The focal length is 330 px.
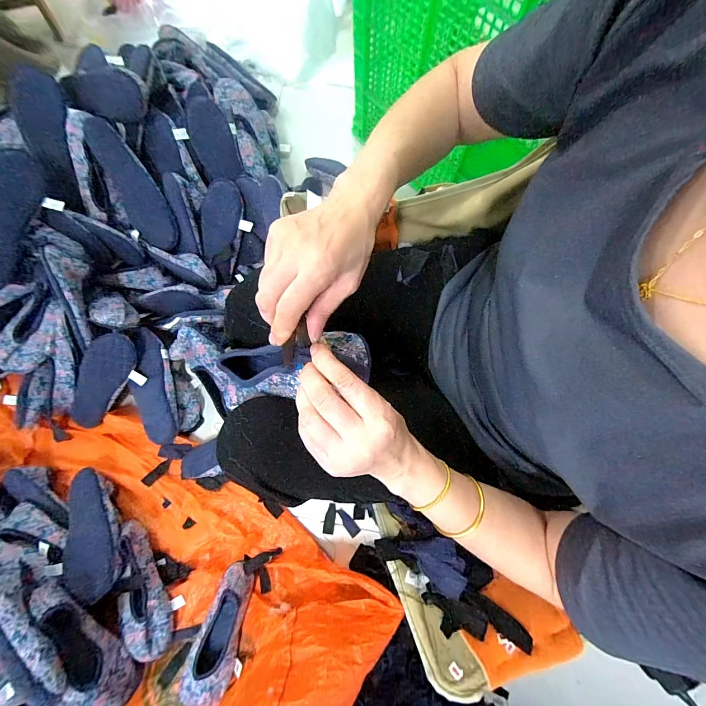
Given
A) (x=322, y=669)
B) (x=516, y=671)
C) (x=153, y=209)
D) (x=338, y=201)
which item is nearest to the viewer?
(x=338, y=201)

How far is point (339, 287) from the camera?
10.59 inches

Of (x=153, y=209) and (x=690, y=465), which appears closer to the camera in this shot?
(x=690, y=465)

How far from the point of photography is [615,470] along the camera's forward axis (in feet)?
0.693

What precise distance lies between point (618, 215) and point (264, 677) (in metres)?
0.830

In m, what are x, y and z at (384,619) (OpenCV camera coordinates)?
(0.059, 0.502, 0.622)

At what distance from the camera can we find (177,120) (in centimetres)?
75.5

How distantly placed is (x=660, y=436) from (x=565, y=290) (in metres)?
0.108

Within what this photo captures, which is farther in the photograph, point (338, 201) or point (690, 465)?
point (338, 201)

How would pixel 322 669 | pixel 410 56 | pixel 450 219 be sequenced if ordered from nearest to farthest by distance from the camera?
pixel 450 219
pixel 322 669
pixel 410 56

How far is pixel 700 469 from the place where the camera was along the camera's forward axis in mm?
168

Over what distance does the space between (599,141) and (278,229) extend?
227 mm

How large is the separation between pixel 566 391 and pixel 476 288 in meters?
0.182

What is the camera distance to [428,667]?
351mm

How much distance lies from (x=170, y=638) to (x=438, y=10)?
1.274m

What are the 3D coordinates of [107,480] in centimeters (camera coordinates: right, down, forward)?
(-57.0, 29.7, 76.6)

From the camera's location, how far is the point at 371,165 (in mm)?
288

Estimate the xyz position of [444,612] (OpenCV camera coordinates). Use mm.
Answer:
(104, 295, 376)

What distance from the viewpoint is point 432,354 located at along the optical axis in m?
0.435

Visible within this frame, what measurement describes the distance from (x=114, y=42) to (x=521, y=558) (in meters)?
1.857

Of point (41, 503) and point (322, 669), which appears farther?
point (41, 503)

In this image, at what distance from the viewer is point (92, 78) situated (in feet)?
2.434

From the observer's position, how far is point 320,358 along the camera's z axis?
0.246 metres
